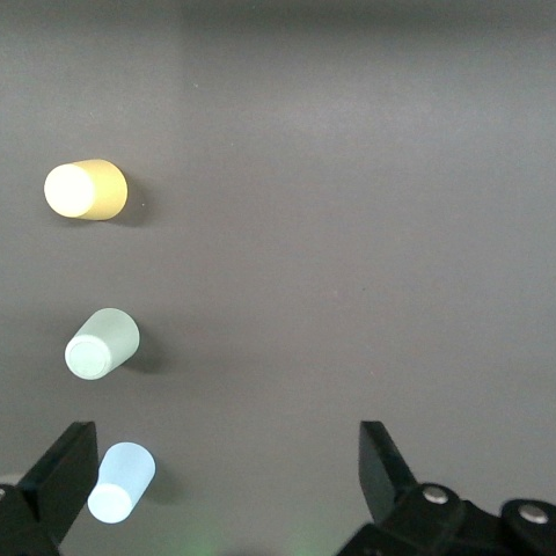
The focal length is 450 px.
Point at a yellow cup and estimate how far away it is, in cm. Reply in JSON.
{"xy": [87, 190], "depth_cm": 48.1}
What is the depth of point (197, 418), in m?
0.626
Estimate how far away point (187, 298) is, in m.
0.590
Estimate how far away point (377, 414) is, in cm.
61.4
